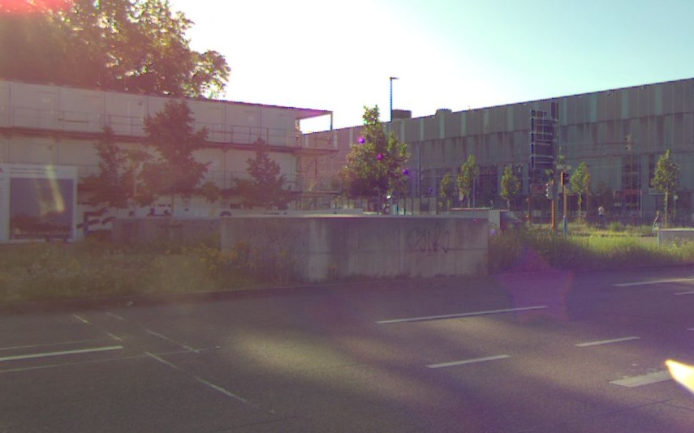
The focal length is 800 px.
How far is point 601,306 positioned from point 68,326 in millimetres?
6815

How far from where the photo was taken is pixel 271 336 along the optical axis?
8657mm

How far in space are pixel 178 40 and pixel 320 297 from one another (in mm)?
50388

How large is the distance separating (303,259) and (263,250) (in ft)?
4.98

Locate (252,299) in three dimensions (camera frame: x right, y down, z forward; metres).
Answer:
(-1.28, 1.11, 11.42)

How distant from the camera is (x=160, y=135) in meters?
29.1

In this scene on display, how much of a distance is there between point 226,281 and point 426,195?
211ft

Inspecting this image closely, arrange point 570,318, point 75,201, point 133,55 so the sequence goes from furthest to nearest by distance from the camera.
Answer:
point 133,55 > point 75,201 > point 570,318

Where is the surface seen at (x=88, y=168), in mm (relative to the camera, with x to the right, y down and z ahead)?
(-14603, -2695, 48213)

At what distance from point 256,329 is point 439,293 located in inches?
157

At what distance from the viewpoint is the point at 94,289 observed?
1155cm

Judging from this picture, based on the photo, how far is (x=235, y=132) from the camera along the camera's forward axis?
52.9 meters

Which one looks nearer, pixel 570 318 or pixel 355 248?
pixel 570 318

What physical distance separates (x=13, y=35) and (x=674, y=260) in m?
58.0

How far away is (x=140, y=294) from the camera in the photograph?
11.7m

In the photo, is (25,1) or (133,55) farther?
(133,55)

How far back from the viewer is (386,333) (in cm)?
887

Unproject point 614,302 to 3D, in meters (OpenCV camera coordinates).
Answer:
(3.90, 1.21, 11.32)

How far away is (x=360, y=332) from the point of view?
8857 millimetres

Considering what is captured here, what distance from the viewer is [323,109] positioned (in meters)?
57.1

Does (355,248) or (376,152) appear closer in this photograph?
(355,248)

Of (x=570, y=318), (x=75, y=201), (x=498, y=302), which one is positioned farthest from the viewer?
(x=75, y=201)

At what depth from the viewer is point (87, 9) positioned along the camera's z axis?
5393cm
